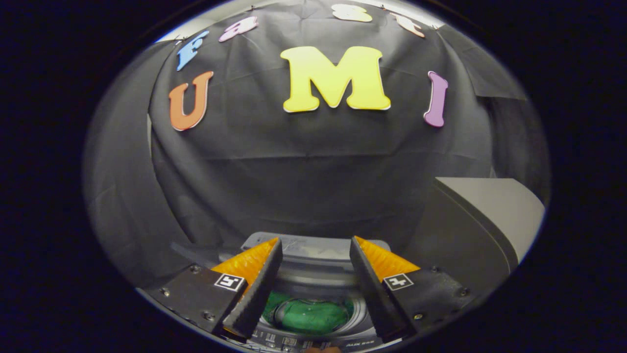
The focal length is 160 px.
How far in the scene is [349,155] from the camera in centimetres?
53.5

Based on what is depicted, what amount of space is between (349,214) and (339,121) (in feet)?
1.40

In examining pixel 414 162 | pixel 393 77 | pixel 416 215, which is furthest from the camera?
pixel 416 215

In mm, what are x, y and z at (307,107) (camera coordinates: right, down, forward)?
(-35, -264, 466)

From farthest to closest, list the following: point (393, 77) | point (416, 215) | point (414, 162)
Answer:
point (416, 215) → point (414, 162) → point (393, 77)

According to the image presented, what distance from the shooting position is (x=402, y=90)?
417 millimetres

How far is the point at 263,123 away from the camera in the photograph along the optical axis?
0.50m

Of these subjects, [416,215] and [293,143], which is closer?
[293,143]

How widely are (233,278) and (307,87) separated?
55.1cm

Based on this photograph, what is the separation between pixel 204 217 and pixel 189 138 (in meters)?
0.52

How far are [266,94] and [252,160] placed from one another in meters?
0.28

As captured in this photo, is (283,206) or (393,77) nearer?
(393,77)

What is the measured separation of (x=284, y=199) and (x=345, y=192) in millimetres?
243

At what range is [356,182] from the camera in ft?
1.90

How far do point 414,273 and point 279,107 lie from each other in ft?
1.86

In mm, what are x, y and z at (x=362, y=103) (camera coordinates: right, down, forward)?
(145, -282, 448)

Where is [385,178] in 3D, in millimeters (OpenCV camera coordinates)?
(258, 0, 568)

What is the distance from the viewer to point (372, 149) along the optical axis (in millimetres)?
523

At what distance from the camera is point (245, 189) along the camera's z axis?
62.0cm

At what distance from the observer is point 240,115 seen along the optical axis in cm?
49.3

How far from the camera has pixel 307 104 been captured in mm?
461

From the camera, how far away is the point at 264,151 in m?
0.55
